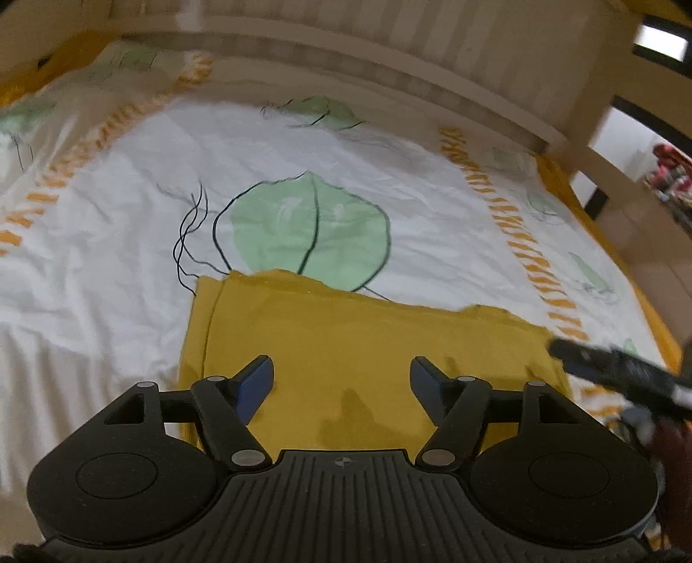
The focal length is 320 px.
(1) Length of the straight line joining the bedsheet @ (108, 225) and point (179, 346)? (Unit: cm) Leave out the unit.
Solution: 19.0
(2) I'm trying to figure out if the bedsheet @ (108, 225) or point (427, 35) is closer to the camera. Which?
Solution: bedsheet @ (108, 225)
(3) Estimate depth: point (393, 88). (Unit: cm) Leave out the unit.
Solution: 90.7
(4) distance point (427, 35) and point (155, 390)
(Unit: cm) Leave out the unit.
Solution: 114.0
